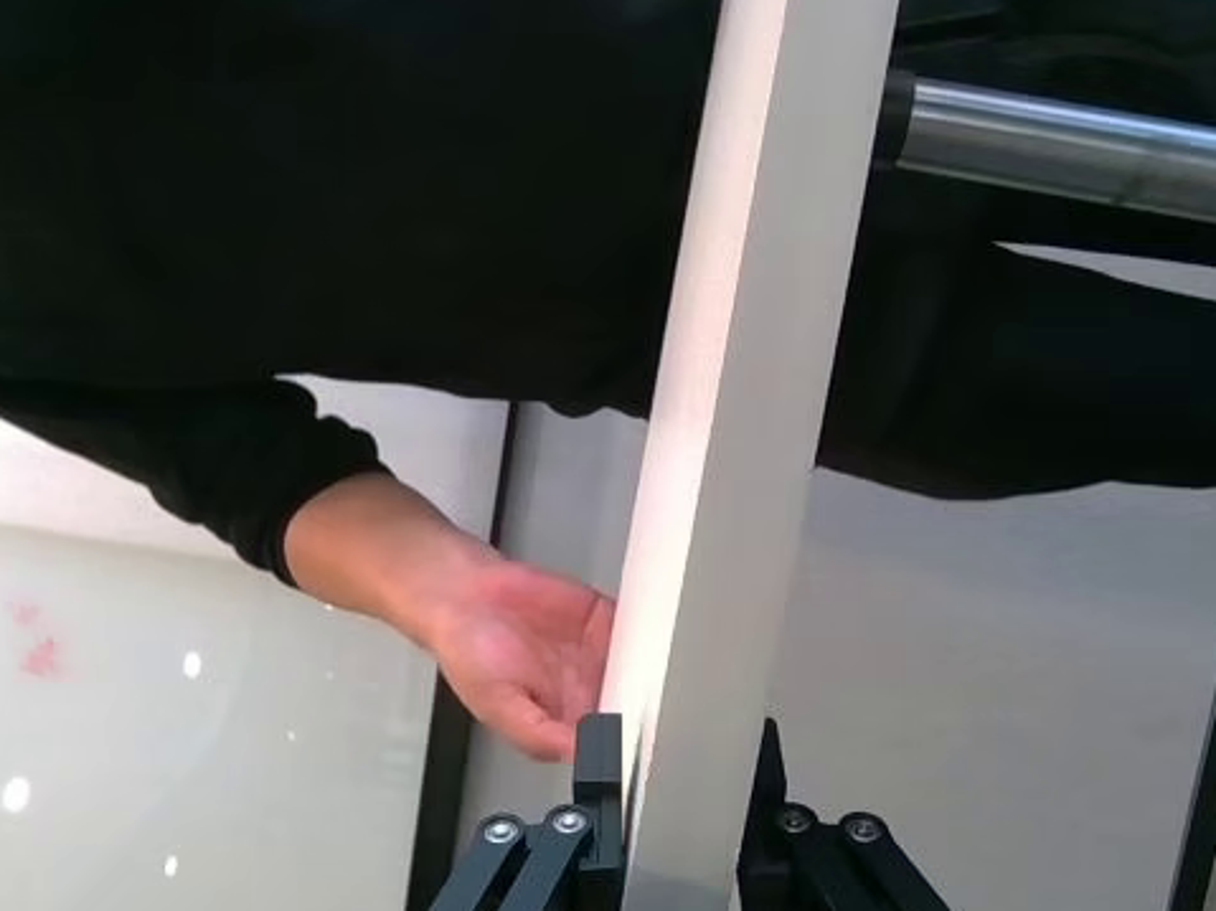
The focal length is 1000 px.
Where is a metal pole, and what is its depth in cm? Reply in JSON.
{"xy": [1024, 143], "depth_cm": 31.1}
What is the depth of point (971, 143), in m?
0.311
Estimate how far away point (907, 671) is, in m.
1.291
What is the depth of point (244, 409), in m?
0.675
